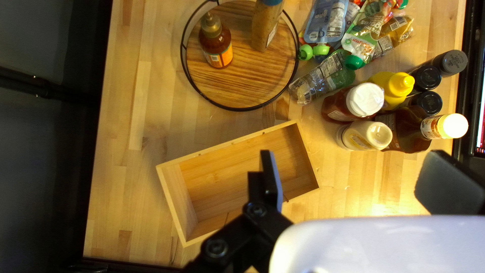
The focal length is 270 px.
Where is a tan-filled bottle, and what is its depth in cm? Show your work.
Position in the image: (263, 30)
Opposite edges: (251, 21), (276, 26)
Apparent span = √((276 - 251)² + (26 - 21)²) = 25 px
True span ≈ 4.3 cm
Depth = focal length · true span / apparent span = 270 · 4.3 / 25 = 46.4 cm
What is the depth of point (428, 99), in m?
0.462
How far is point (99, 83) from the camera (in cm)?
80.2
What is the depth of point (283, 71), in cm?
54.9
